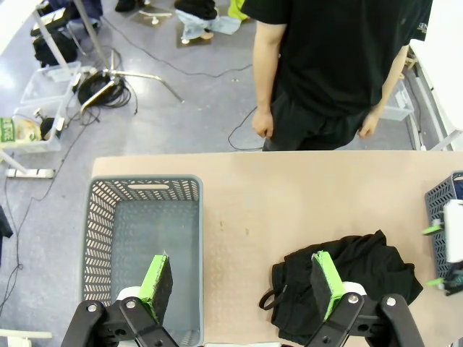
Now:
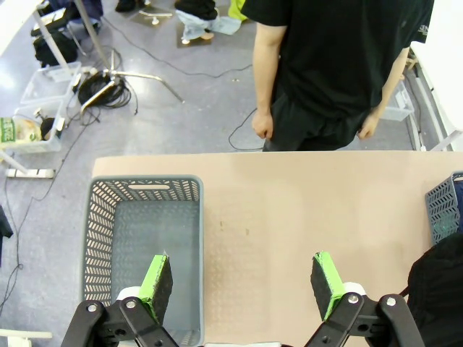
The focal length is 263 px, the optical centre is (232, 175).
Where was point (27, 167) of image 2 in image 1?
[27, 167]
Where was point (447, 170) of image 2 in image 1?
[447, 170]
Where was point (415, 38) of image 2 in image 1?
[414, 36]
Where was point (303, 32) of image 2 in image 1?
[303, 32]
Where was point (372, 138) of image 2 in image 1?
[372, 137]
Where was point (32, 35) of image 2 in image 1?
[31, 35]
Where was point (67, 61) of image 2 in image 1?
[67, 61]
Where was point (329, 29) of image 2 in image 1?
[329, 28]
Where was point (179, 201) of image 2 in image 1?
[178, 201]
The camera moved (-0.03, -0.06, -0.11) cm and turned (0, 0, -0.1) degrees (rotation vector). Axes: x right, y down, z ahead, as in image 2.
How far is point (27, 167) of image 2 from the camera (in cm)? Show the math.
In image 1: (27, 167)
Lens distortion: too large to triangulate
Estimated depth ≈ 150.6 cm
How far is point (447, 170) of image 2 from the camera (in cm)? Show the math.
In image 1: (447, 170)
Lens distortion: too large to triangulate
Estimated depth ≈ 61.3 cm
